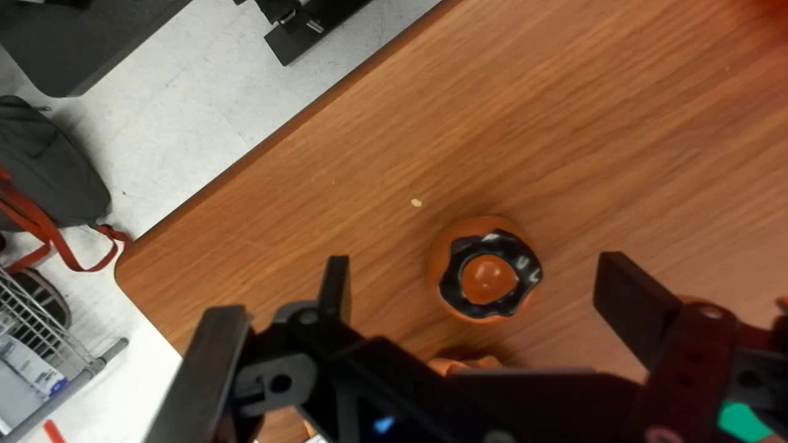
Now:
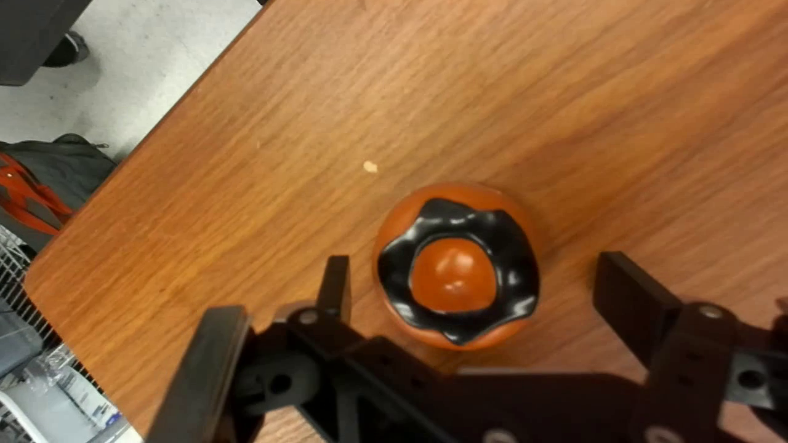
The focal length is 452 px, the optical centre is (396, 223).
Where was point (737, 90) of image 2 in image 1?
[649, 172]
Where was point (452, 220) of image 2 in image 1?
[484, 243]
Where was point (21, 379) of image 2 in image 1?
out of view
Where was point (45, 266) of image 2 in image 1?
[137, 262]
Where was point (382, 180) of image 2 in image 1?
[425, 211]
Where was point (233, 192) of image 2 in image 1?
[310, 214]
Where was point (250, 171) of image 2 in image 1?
[325, 200]
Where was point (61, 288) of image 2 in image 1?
[152, 280]
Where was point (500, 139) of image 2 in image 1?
[506, 190]
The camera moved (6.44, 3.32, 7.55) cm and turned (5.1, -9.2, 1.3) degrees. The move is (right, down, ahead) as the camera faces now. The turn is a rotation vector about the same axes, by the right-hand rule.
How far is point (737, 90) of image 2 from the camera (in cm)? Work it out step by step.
Match in image 1: (649, 172)
Lens distortion: small
With the camera's turn undone = (649, 172) rotated by (-5.1, 9.2, -1.3) degrees = (751, 202)
Parallax in y = 202 - 90 = 112 px
Pixels from centre = 202 - 223 = -21 px
Depth = (focal length * move down - pixels from centre * move ahead) / parallax = (452 * 3.32 - (-21) * 7.55) / 112 = (1500.64 - (-158.55)) / 112 = 1659.19 / 112 = 14.8 cm
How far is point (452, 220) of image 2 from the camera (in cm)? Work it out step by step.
Match in image 1: (484, 243)
Lens distortion: small
With the camera's turn undone = (484, 243) rotated by (-5.1, 9.2, -1.3) degrees = (564, 283)
Parallax in x = 564 - 452 = 112 px
Pixels from centre = 564 - 396 = 168 px
Depth = (focal length * move right - pixels from centre * move ahead) / parallax = (452 * 6.44 - 168 * 7.55) / 112 = (2910.88 - 1268.4) / 112 = 1642.48 / 112 = 14.7 cm
